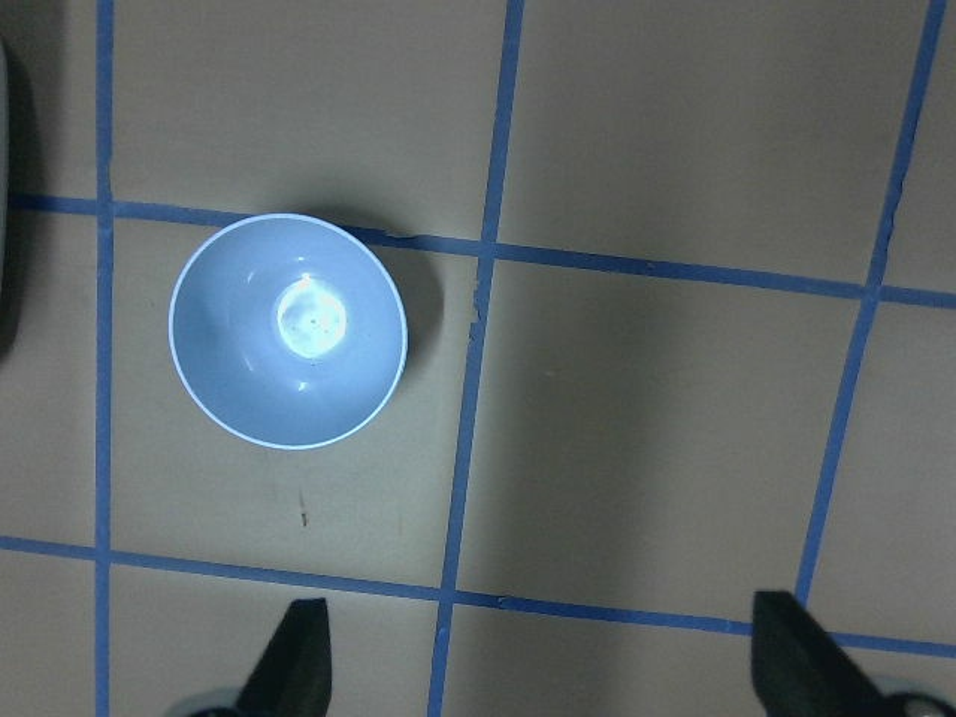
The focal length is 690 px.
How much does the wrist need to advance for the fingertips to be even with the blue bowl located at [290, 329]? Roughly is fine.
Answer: 28 centimetres from the fingertips.
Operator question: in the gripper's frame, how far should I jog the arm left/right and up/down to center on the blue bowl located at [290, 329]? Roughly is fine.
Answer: To center the blue bowl located at [290, 329] on the tool axis, the gripper moves 14 centimetres to the left and 5 centimetres up.
